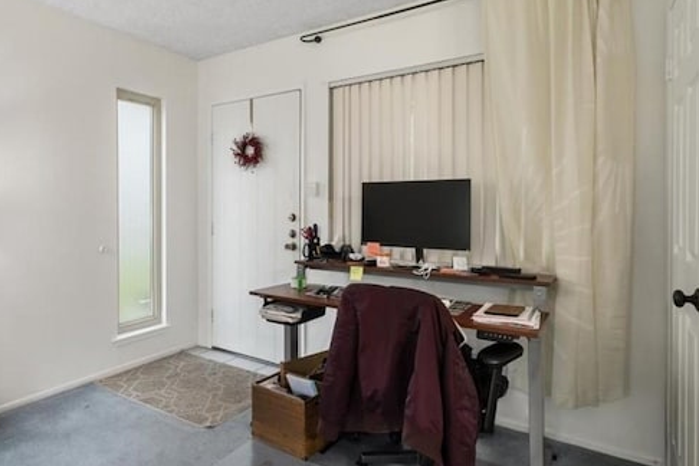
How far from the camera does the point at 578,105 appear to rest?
7.90 ft

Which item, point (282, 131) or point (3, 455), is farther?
point (282, 131)

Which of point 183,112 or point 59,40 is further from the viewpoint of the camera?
point 183,112

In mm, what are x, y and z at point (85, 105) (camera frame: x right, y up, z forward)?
(-2011, 970, 3126)

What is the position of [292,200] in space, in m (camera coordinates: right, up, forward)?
(-0.48, 0.27, 3.57)

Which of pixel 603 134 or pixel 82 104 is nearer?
pixel 603 134

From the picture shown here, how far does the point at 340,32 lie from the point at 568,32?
157 centimetres

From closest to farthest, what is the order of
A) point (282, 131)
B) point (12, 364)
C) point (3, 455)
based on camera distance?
point (3, 455)
point (12, 364)
point (282, 131)

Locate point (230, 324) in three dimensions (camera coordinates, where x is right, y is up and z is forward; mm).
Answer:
(-1104, -838, 3950)

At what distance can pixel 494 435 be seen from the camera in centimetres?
272

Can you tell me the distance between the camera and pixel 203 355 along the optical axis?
388 cm

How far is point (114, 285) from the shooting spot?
134 inches

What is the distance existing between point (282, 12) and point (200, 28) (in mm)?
723

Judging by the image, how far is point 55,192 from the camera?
2.97m

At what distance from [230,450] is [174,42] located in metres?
3.19

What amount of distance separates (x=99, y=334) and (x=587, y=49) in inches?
149

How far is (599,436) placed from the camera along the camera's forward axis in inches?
101

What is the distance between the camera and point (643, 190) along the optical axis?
2415 millimetres

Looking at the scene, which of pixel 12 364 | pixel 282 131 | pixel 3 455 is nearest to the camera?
pixel 3 455

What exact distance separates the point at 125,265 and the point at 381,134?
7.85 feet

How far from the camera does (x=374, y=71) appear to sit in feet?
10.2

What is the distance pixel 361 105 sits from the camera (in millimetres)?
3217

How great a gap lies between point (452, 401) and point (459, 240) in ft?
3.41
